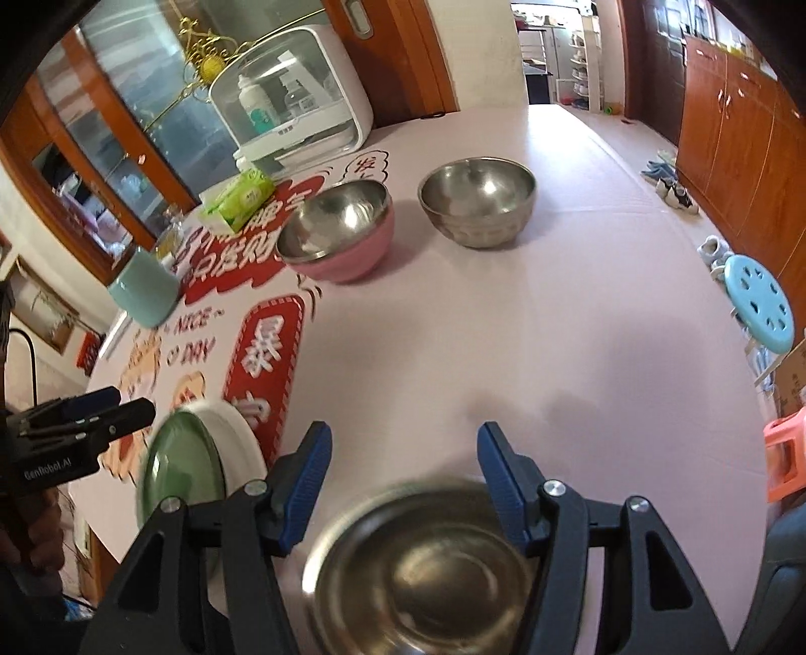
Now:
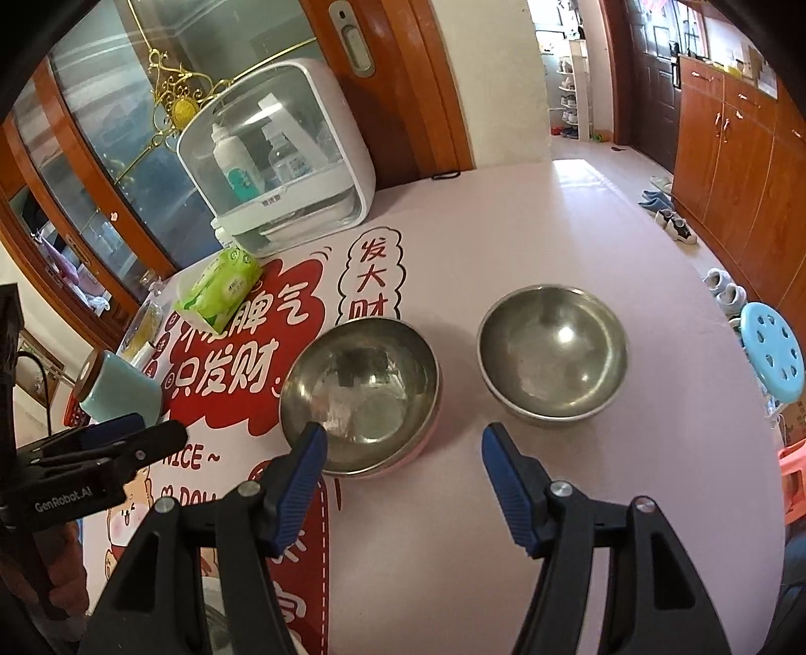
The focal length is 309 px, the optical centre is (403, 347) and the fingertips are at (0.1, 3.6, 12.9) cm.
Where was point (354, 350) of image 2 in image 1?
[335, 200]
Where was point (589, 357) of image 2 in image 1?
[507, 198]
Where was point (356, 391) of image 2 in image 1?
[334, 227]
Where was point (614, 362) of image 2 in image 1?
[524, 194]
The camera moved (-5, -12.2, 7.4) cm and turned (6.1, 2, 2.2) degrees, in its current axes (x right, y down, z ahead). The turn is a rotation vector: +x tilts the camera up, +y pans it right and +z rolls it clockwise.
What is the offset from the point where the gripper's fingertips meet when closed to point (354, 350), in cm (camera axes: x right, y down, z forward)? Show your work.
In image 1: (335, 200)
Lens distortion: too large to triangulate
Depth by eye ≈ 23.3 cm
Right of the camera = (x − centre x) × depth ÷ focal length = (354 − 403) × 23.3 ÷ 309 = -3.7 cm
Down from the camera = (y − centre y) × depth ÷ focal length = (350 − 347) × 23.3 ÷ 309 = 0.2 cm
Offset = (right, down, depth) − fingertips = (-3.7, 0.2, 23.3) − (0.1, 3.6, 12.9) = (-3.8, -3.4, 10.4) cm
If I closed now, would that point be between the fingertips? no
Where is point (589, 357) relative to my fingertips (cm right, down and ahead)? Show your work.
In image 1: (507, 198)
Lens distortion: too large to triangulate
Depth by eye ≈ 19.6 cm
Right of the camera ≈ 13.5 cm
Down from the camera ≈ 0.7 cm
Offset = (right, down, depth) − fingertips = (13.5, 0.7, 19.6) − (0.1, 3.6, 12.9) = (13.4, -2.9, 6.7) cm
If I closed now, would that point be between the fingertips? no
